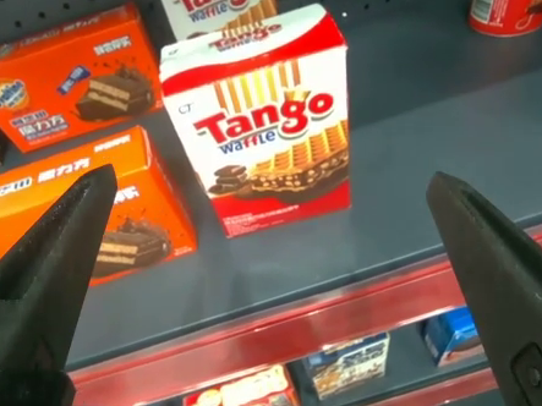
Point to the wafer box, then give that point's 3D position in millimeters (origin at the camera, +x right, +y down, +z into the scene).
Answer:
(269, 115), at (-1, -49, 231)

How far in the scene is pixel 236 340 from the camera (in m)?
0.274

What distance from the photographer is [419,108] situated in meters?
0.371

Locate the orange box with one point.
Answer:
[32, 219]

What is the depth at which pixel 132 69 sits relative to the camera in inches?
14.90

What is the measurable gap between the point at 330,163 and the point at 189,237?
114 millimetres

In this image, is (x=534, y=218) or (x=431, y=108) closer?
(x=534, y=218)

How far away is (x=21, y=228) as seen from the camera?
24.0 centimetres

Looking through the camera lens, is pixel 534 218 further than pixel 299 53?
Yes

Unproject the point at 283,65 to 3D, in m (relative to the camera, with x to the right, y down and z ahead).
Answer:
(0.006, -0.070, 0.209)

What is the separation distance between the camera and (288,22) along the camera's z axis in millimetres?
225

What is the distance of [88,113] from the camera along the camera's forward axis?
399mm

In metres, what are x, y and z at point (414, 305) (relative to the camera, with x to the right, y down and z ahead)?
(0.097, 0.070, 0.289)

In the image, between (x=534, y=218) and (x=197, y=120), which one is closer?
(x=197, y=120)

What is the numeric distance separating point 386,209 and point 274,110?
0.423ft

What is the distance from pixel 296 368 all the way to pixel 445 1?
50.6cm

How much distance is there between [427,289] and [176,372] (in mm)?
180

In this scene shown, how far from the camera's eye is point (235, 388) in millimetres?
552

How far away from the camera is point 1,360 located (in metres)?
0.066
